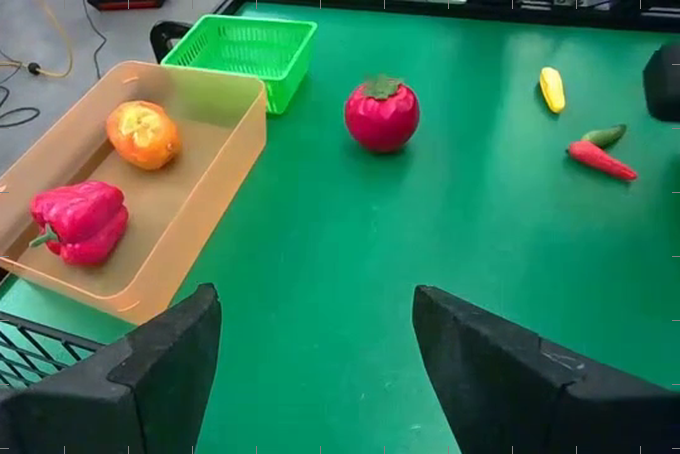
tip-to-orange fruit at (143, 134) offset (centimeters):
left by 14.5, then up by 0.9, then forward by 30.6
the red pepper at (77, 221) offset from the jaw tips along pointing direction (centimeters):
21.7
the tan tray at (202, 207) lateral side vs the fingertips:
left
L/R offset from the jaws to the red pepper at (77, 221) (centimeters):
left by 17.8
